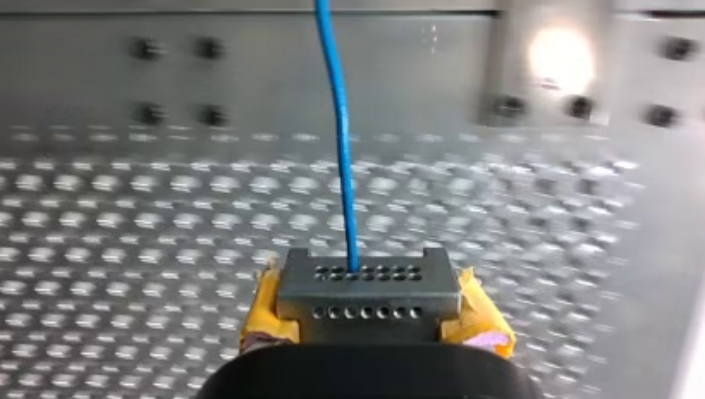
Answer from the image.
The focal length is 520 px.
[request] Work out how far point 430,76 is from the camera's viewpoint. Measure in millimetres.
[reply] 242 mm
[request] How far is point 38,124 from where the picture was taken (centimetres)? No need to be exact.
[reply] 26 cm
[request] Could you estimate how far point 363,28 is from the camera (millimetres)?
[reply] 237 mm
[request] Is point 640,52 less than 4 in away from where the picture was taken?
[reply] no
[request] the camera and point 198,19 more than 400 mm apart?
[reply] no
